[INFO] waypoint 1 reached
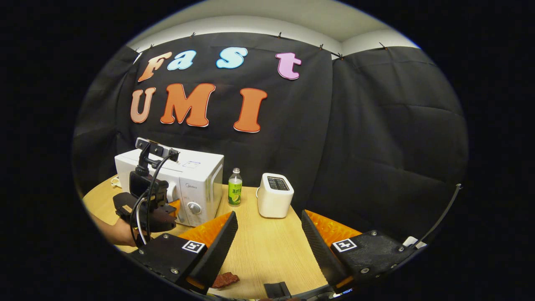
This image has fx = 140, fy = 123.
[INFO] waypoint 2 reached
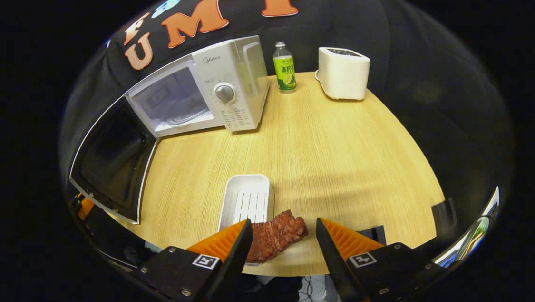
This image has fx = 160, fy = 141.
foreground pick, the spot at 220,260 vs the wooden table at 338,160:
spot at 220,260
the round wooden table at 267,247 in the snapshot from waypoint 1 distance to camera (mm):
353
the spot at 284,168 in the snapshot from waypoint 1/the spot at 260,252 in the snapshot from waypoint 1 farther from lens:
spot at 284,168 in the snapshot from waypoint 1
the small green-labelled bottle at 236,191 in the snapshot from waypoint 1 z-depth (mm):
574
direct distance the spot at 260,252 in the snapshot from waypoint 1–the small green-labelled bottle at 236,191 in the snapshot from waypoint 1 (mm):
331
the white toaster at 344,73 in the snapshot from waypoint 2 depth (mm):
320
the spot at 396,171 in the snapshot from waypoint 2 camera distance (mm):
217
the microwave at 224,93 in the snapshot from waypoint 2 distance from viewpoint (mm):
289
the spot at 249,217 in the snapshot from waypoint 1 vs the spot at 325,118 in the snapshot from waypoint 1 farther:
spot at 325,118 in the snapshot from waypoint 1
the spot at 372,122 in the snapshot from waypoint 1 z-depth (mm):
540
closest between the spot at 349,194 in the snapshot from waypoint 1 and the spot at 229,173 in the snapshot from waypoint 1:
spot at 349,194 in the snapshot from waypoint 1
